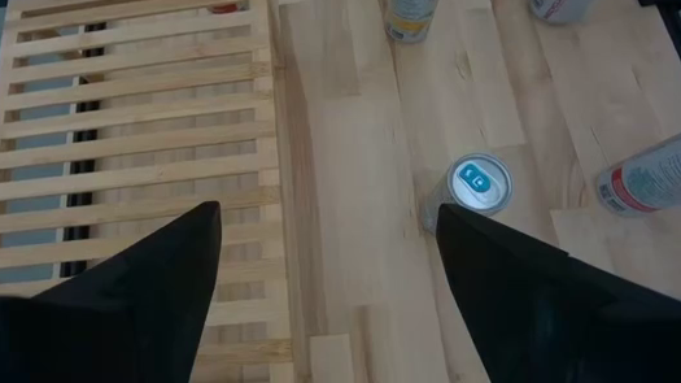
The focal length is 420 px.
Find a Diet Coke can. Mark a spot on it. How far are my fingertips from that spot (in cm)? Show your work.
Where the fingertips would meet: pixel (341, 227), depth: about 11.0 cm
Diet Coke can: pixel (664, 177), depth: about 36.3 cm
Forward = object depth - fingertip depth = 36.3 - 11.0 = 25.3 cm
Right of the fingertips: about 30.7 cm
Down from the fingertips: about 0.2 cm
Distance = sqrt(forward^2 + right^2 + down^2) = sqrt(25.3^2 + 30.7^2 + 0.2^2) = 39.8 cm
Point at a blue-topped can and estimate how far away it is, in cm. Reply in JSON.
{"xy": [474, 187], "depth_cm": 34.0}
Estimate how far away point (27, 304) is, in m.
0.04
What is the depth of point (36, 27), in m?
0.39
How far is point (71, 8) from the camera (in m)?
0.40
